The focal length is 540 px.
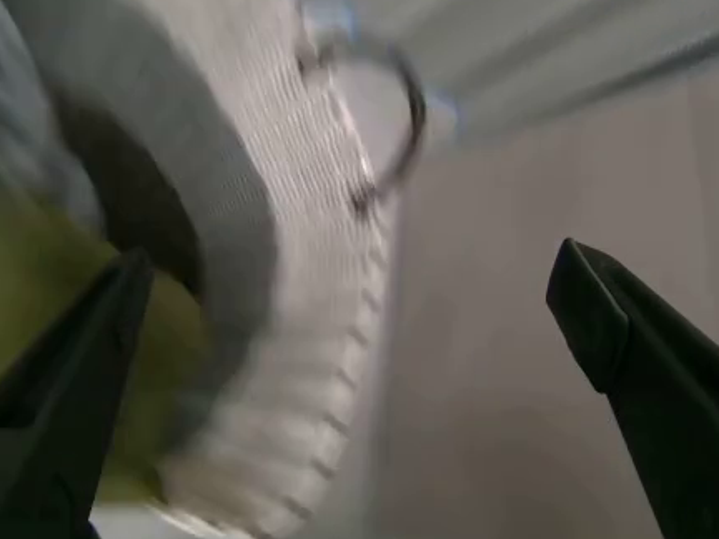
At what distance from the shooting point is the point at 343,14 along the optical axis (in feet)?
3.63

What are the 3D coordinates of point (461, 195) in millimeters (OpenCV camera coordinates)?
(206, -153, 1128)

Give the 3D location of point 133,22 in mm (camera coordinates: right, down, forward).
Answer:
(-222, -243, 506)

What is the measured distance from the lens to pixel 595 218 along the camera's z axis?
928 mm

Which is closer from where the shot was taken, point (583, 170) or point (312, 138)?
point (312, 138)

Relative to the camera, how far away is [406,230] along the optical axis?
1175 mm

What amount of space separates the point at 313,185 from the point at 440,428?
590 mm

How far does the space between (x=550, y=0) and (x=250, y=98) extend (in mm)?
809

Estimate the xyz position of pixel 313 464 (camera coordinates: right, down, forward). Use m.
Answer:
(-0.034, 0.142, 0.386)

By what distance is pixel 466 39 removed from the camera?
3.812 ft

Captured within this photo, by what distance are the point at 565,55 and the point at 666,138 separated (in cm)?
38.3

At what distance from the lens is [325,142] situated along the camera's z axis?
1.552 ft

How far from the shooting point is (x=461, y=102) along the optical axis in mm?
1362

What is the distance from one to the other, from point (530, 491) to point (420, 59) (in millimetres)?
901

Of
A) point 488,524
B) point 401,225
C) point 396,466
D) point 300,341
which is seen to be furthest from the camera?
point 401,225

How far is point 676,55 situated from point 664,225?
46.8 centimetres

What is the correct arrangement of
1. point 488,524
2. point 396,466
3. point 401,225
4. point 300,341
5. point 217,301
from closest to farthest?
1. point 300,341
2. point 217,301
3. point 488,524
4. point 396,466
5. point 401,225

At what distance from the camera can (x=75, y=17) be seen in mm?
497

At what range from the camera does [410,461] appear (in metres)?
0.95

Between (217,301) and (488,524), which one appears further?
(488,524)

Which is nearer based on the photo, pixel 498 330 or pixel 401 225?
pixel 498 330

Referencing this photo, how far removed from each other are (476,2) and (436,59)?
0.17m

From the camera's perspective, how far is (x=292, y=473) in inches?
15.48
